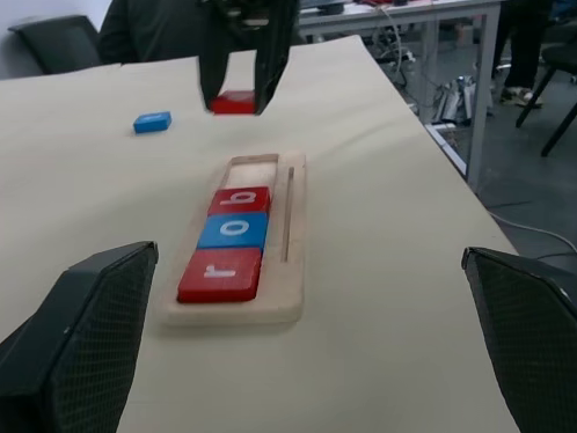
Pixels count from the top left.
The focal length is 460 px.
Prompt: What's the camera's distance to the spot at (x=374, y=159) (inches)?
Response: About 12.6 inches

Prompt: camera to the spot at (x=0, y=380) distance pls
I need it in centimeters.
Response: About 5.5 centimeters

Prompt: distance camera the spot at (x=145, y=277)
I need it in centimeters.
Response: About 9.5 centimeters

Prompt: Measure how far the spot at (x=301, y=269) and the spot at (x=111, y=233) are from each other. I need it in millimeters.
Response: About 127 millimeters

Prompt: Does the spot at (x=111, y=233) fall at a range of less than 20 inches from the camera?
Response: Yep

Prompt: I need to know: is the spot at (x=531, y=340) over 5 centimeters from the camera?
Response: Yep

